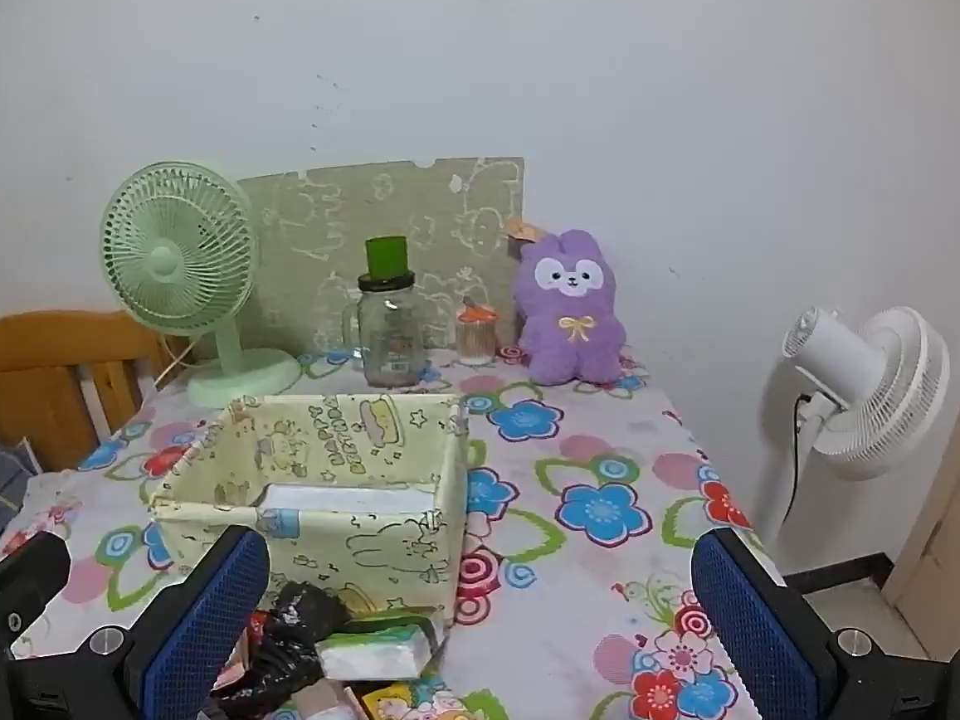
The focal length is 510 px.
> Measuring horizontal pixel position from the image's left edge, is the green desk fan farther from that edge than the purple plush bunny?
No.
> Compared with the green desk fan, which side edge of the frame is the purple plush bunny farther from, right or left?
Left.
